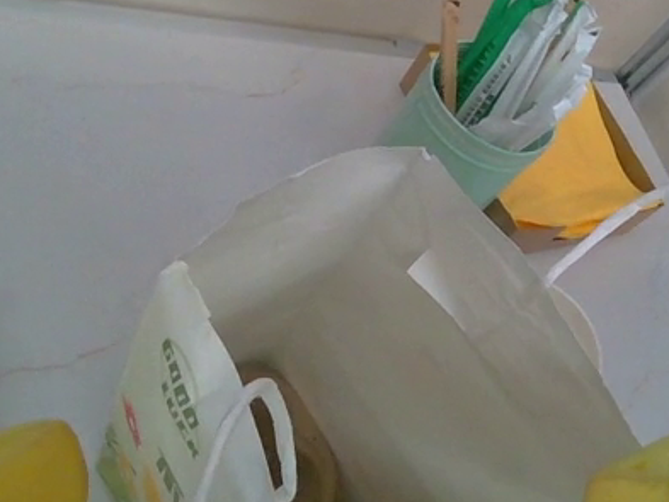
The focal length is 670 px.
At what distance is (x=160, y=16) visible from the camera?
59.5 centimetres

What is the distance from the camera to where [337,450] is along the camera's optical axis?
1.336 feet

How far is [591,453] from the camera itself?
9.59 inches

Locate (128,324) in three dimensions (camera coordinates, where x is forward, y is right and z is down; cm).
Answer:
(45.3, -13.2, 4.7)

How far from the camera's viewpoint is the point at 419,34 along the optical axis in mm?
722

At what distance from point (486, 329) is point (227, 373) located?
0.392 feet

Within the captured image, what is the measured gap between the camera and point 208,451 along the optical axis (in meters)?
0.193

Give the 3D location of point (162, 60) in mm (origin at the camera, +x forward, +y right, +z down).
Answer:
(566, -143, -160)

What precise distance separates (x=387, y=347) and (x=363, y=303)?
0.079 ft

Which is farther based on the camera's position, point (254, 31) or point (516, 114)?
point (254, 31)

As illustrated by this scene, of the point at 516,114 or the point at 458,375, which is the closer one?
the point at 458,375

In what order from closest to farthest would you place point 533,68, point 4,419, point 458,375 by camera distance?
1. point 458,375
2. point 4,419
3. point 533,68

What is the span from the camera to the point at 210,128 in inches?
21.70

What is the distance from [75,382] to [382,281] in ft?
0.740

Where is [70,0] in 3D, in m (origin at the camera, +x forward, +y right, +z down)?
(0.579, -0.223, -0.213)

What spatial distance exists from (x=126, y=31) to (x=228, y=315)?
1.190 feet

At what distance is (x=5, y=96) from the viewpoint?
49.9 centimetres

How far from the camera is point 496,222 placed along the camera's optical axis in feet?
1.844

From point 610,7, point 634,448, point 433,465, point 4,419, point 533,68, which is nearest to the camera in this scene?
point 634,448

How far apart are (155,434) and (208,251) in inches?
2.69

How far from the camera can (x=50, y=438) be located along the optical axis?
9.4 cm

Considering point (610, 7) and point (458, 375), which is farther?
point (610, 7)

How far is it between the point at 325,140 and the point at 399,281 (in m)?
0.323
